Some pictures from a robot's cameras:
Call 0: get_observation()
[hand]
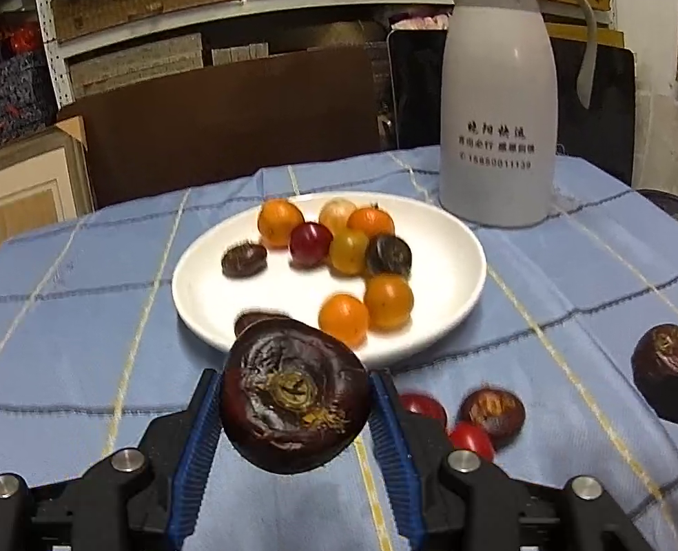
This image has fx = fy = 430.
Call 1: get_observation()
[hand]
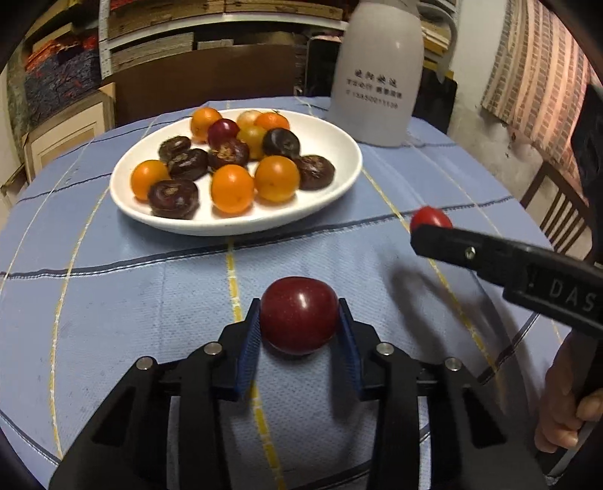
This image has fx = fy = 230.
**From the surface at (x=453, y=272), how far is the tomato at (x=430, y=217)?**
roughly 8 cm

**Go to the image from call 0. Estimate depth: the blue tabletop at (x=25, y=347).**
roughly 31 cm

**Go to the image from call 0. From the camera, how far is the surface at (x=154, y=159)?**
roughly 105 cm

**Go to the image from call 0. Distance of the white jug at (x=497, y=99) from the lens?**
roughly 38 cm

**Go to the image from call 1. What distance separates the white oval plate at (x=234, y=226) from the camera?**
roughly 13 cm

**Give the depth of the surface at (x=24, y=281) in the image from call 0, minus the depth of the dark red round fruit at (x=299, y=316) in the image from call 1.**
31 cm

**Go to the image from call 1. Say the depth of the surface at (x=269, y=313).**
roughly 10 cm

